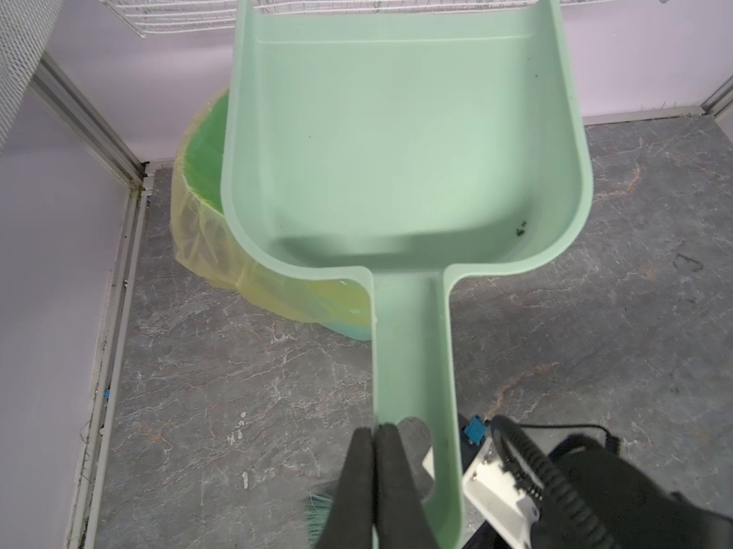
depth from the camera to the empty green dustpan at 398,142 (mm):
150
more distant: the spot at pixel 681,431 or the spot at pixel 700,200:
spot at pixel 700,200
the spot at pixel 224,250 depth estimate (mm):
223
